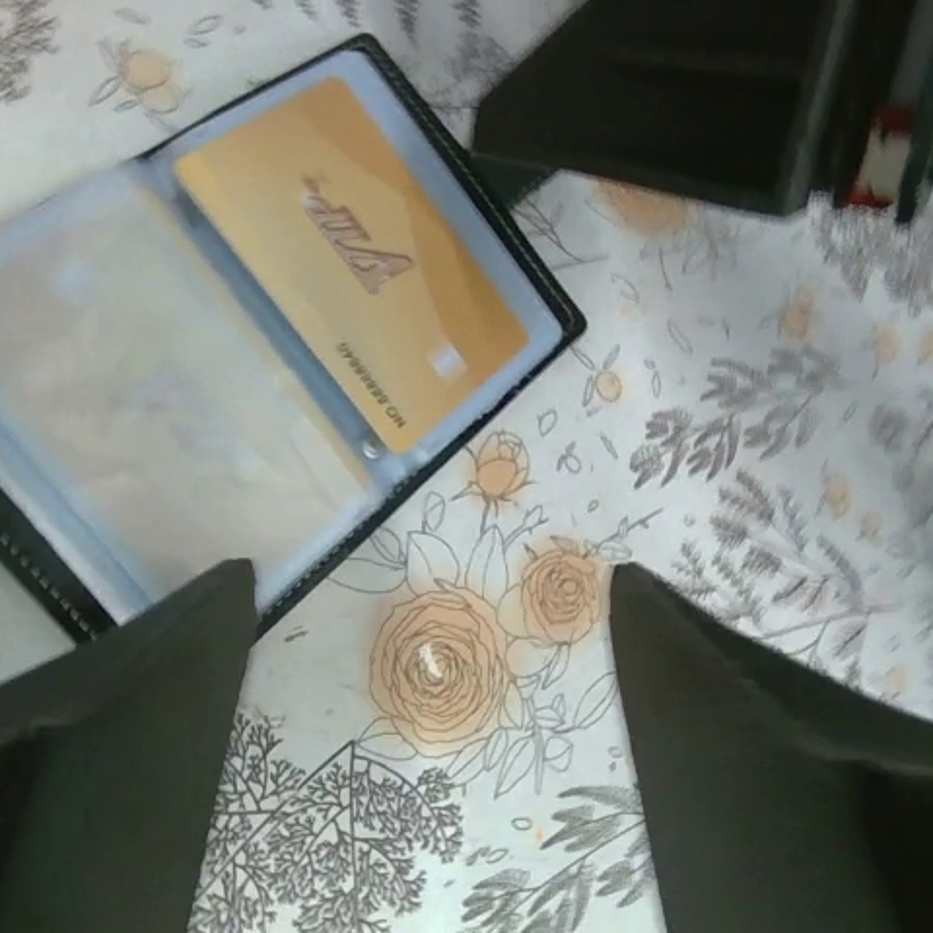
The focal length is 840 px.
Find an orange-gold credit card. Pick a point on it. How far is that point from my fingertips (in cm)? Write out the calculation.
Where the fingertips would meet: pixel (433, 580), depth ≈ 14.9 cm
Orange-gold credit card: pixel (300, 183), depth ≈ 20.2 cm
Ahead = object depth - fingertip depth = 20.2 - 14.9 = 5.3 cm
Right of the fingertips ≈ -3.3 cm
Down from the fingertips ≈ -8.9 cm
Total distance = √(ahead² + right² + down²) = √(5.3² + (-3.3)² + (-8.9)²) = 10.9 cm
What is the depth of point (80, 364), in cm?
17.4
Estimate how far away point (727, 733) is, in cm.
9.0
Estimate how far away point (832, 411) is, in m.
0.29
